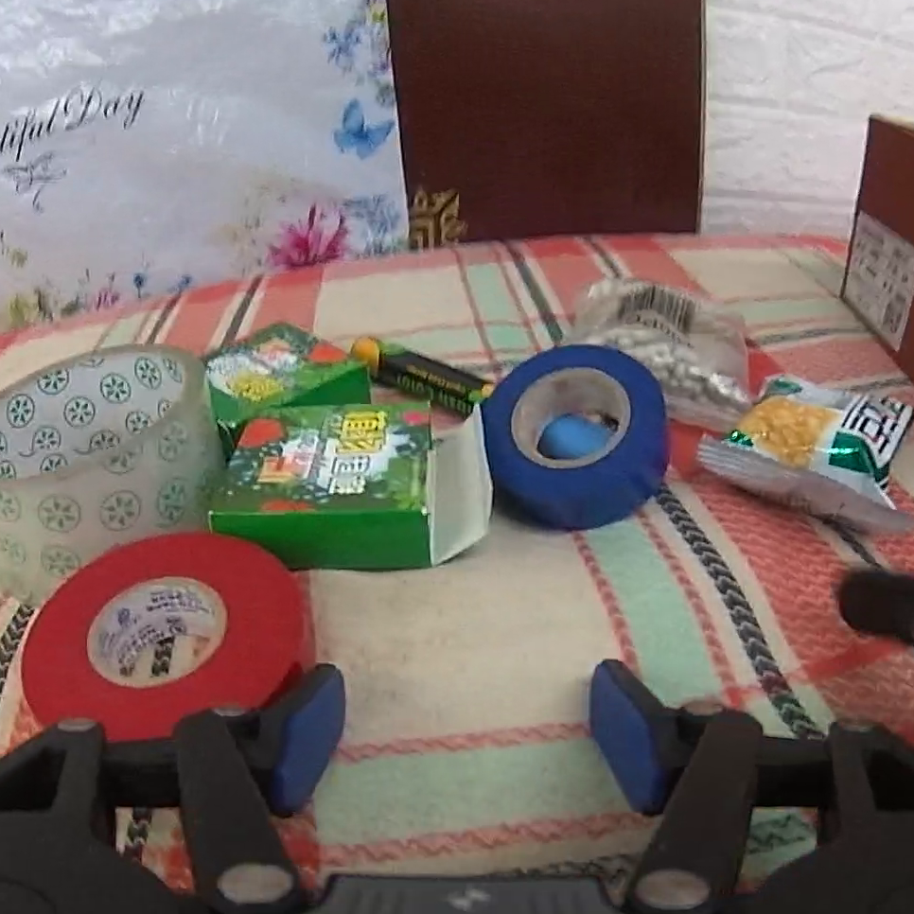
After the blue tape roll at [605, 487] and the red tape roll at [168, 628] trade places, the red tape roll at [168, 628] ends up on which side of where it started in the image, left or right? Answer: right
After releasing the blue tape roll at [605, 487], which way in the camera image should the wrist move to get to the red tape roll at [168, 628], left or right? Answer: left
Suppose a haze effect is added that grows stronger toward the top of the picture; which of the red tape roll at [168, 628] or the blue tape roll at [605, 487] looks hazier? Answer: the blue tape roll
